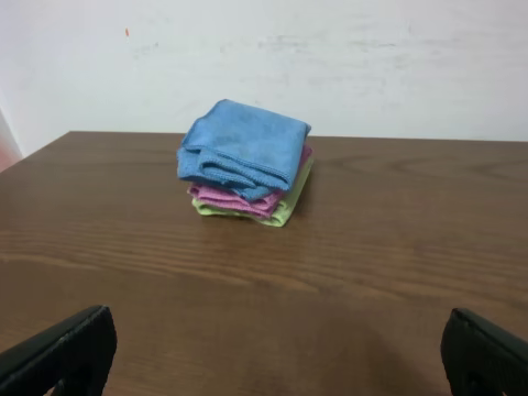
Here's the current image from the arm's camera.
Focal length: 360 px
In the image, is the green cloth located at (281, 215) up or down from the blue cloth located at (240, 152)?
down
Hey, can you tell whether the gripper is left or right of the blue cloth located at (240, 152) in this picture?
right
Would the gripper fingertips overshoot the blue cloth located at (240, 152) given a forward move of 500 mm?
yes
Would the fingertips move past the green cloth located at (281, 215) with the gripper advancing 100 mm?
no
